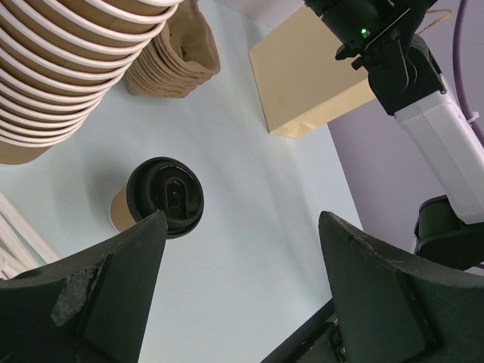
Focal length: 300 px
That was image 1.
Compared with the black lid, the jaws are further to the right in the image.
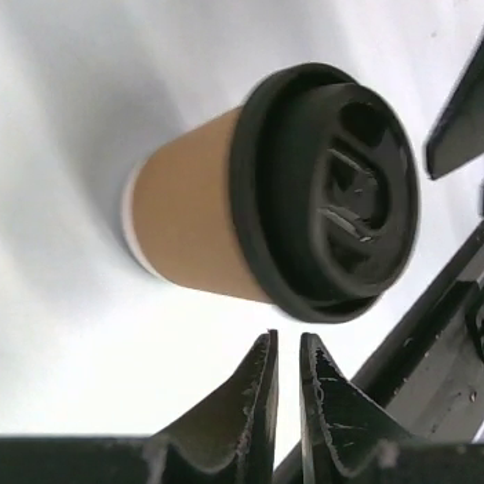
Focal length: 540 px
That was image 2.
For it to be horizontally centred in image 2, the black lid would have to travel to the left.
